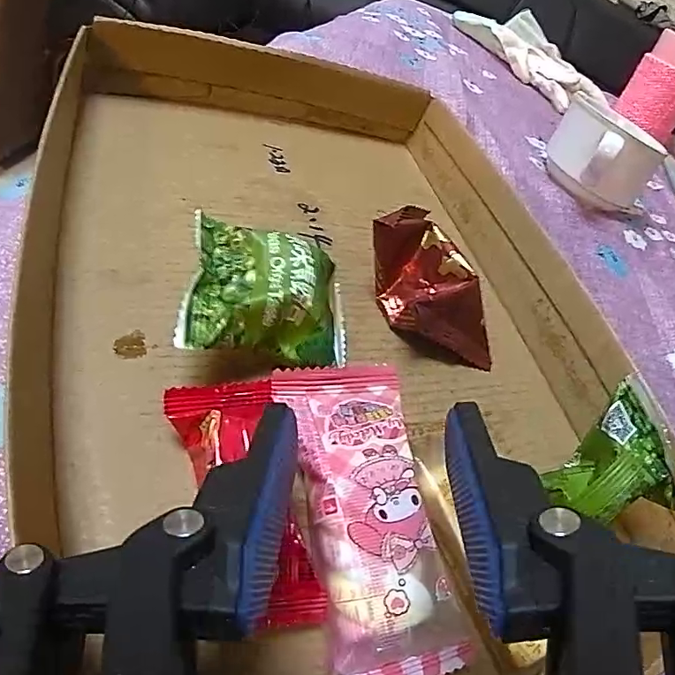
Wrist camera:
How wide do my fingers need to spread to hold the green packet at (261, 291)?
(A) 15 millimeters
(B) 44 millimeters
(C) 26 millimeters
(B) 44 millimeters
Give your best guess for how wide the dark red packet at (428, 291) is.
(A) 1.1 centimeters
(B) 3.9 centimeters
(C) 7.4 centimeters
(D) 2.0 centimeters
(B) 3.9 centimeters
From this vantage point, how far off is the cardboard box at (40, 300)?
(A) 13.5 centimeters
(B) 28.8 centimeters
(A) 13.5 centimeters
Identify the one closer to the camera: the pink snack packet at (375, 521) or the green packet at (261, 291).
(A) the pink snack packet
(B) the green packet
(A) the pink snack packet
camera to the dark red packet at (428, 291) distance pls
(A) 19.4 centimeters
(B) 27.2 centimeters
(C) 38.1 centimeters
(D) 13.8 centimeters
(A) 19.4 centimeters
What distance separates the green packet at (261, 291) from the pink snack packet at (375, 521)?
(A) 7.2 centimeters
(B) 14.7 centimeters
(A) 7.2 centimeters
